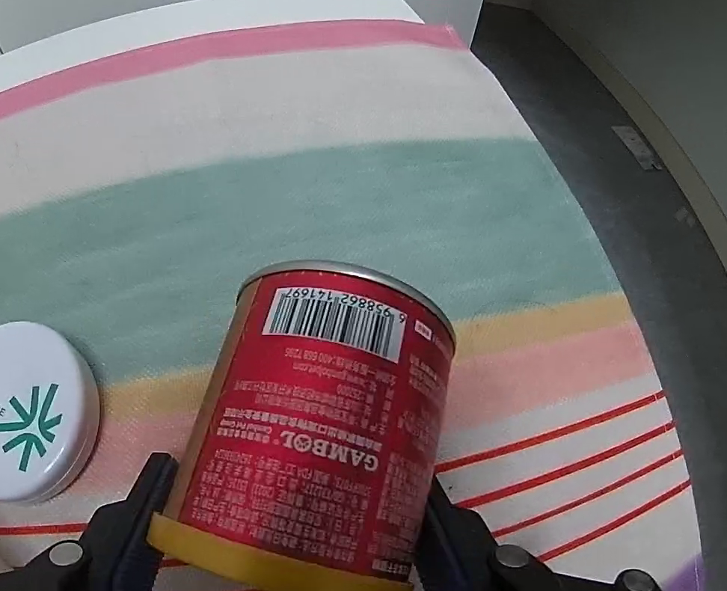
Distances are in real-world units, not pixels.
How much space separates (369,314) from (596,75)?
1.480 m

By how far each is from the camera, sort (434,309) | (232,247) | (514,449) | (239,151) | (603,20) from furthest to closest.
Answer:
1. (603,20)
2. (239,151)
3. (232,247)
4. (514,449)
5. (434,309)

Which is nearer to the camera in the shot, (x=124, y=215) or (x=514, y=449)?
(x=514, y=449)

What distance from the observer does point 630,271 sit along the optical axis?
2.602ft

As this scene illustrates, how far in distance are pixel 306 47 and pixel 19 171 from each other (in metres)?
0.159

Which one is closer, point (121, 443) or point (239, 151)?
point (121, 443)

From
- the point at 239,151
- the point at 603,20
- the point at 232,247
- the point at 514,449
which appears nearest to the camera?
the point at 514,449

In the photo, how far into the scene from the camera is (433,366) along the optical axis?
0.309 ft

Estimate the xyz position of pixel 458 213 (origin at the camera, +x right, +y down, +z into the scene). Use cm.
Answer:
(3.8, -3.2, 17.6)

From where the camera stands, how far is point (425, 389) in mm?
91

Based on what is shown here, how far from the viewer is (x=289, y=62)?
0.705ft

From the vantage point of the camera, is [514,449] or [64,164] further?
[64,164]

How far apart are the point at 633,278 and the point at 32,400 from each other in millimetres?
925

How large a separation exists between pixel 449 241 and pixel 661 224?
97.8cm

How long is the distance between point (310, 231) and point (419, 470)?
100 mm

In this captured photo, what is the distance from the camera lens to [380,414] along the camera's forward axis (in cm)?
8.2

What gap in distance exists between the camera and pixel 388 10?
26.2 cm

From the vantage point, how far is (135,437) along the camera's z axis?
0.387ft

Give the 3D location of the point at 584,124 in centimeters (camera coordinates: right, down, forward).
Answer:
(56.4, -43.2, 100.7)

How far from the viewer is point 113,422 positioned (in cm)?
11.9

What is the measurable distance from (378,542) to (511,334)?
98mm

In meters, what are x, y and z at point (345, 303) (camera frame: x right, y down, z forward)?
(-0.003, 0.001, 0.088)

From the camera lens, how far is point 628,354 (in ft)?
0.516
